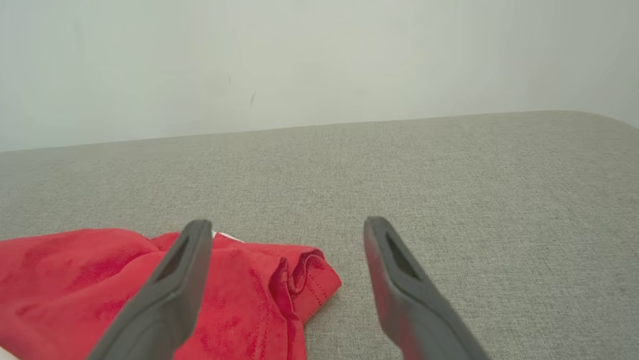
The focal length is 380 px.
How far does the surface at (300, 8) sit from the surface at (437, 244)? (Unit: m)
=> approximately 0.465m
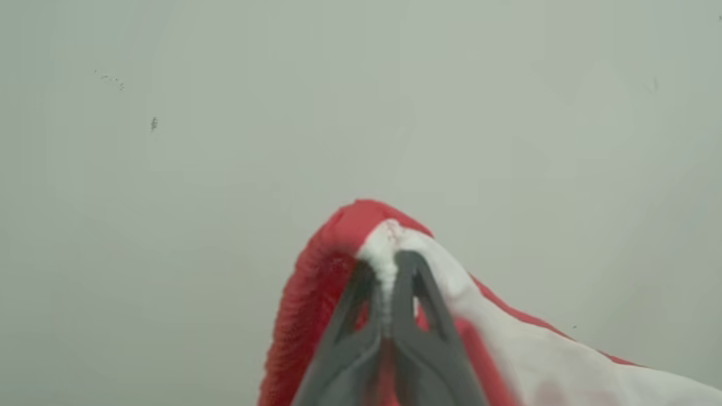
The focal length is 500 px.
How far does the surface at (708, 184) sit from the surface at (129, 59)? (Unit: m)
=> approximately 0.732m
